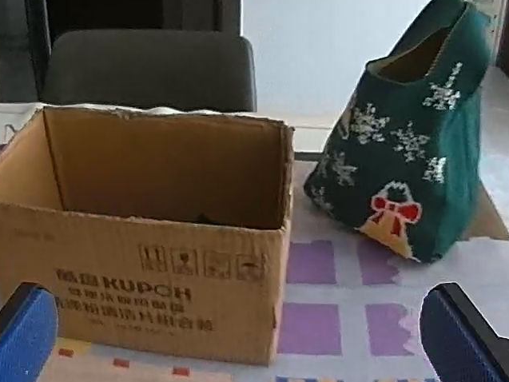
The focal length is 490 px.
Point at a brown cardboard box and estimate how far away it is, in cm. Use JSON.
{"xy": [153, 224], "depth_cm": 29.9}
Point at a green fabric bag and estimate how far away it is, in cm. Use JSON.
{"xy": [398, 169], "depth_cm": 44.5}
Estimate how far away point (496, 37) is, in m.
3.258
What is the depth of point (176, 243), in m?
0.305
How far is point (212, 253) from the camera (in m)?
0.306
